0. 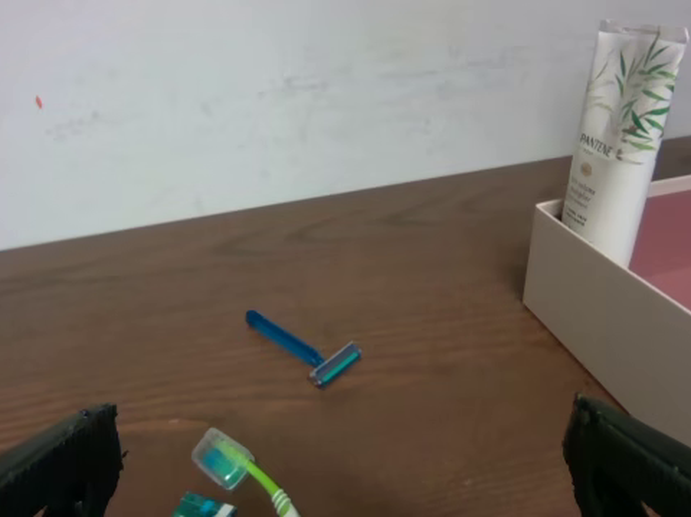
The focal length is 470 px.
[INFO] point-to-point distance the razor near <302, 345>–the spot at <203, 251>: 8 in.
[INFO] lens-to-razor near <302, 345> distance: 14 in.
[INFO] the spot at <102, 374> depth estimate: 14 in.
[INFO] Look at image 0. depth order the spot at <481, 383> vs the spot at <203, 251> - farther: The spot at <203, 251>.
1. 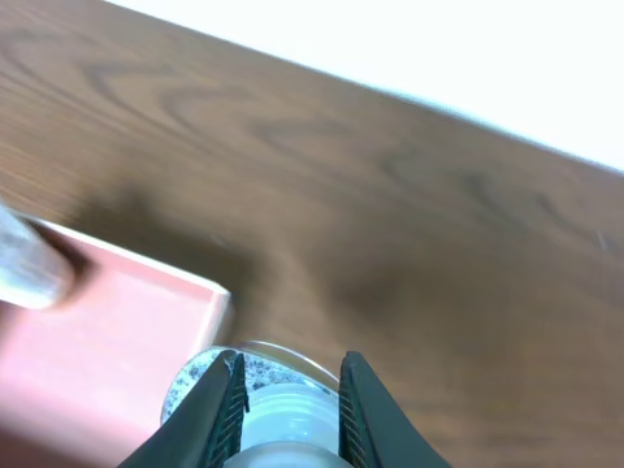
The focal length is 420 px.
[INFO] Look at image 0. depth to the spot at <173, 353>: 15 in.
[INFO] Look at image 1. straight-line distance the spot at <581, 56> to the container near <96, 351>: 19 in.
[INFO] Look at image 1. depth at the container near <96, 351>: 14 in.
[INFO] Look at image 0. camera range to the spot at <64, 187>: 21 in.
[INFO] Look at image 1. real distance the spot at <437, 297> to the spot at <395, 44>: 10 in.
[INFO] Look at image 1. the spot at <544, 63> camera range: 15 in.
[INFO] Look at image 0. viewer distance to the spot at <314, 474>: 11 in.
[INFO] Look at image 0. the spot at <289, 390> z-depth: 13 in.
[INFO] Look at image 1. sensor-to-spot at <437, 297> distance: 16 in.
